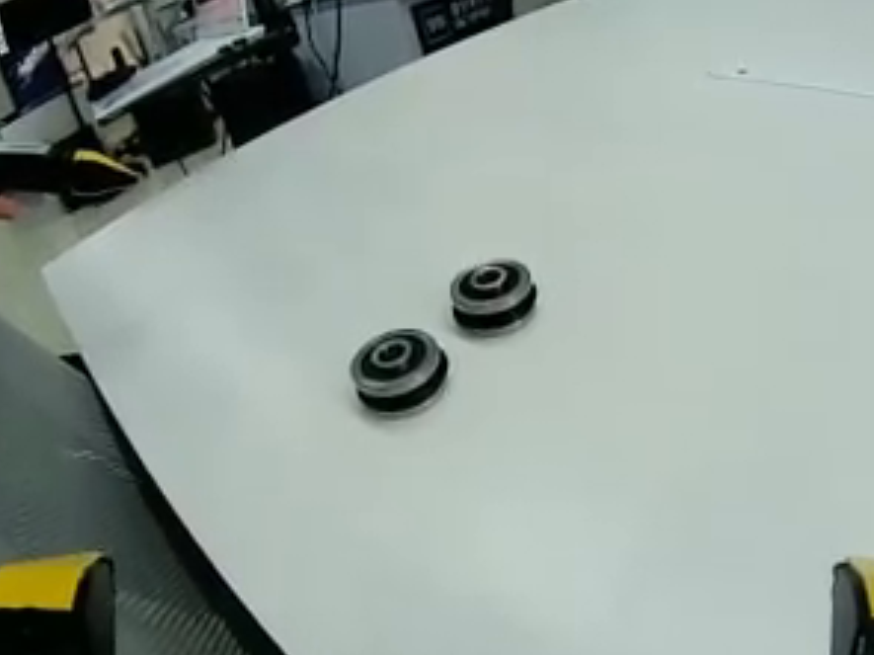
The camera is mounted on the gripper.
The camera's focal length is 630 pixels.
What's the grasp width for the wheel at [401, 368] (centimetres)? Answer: About 4.3 cm across.
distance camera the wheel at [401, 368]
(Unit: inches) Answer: The depth is 10.7 in.
